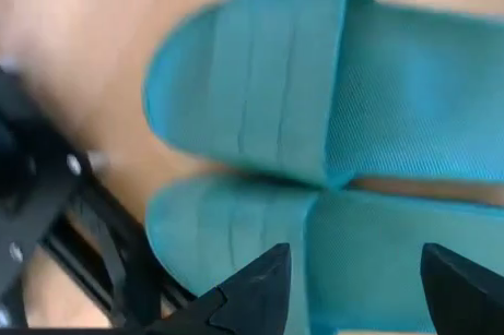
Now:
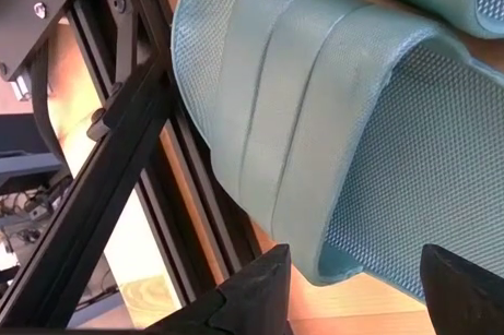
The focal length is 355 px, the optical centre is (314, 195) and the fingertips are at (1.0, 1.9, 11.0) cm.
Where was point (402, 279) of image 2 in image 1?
[371, 325]
